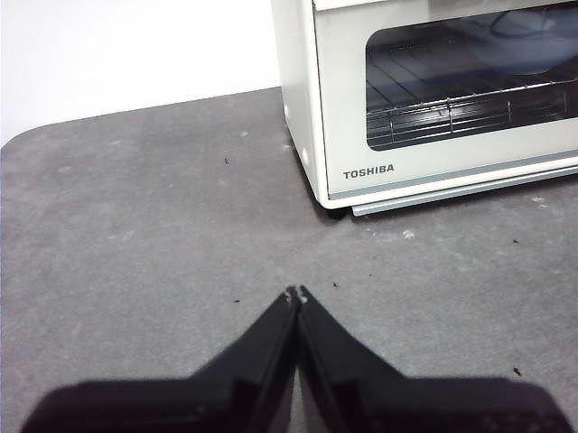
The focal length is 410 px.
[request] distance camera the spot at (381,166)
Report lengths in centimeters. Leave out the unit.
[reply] 32.6
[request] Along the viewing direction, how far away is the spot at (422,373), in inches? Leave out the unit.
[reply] 9.3
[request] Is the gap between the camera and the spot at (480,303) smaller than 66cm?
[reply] Yes.
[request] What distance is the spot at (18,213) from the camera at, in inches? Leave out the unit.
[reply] 17.6
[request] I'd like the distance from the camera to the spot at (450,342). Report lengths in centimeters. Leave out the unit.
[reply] 25.0
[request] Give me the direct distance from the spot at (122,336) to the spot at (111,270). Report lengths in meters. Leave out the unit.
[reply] 0.081
